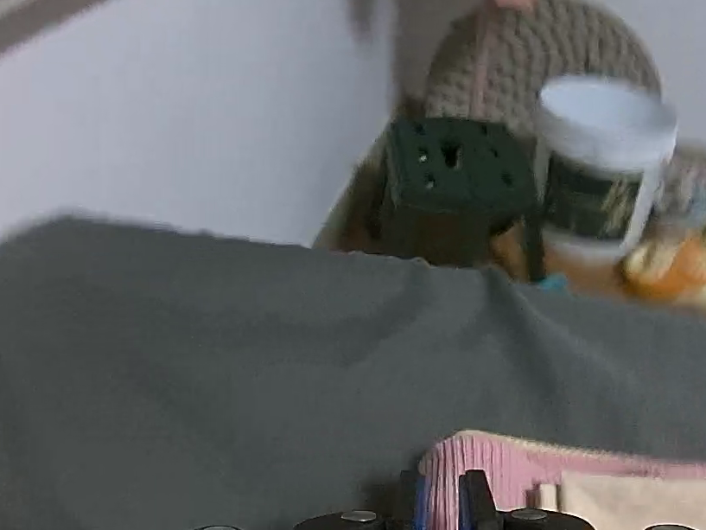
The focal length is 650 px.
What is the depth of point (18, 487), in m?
0.21
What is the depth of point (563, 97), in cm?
102.8
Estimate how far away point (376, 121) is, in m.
1.20
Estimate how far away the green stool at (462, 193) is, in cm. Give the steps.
Physical size ≈ 22.8 cm
Endpoints: (385, 181), (538, 206)
Size in the image = √((538 − 385)² + (206 − 181)²) = 155 px
Distance = focal length × physical size / size in the image = 650 × 22.8 / 155 = 95.6 cm
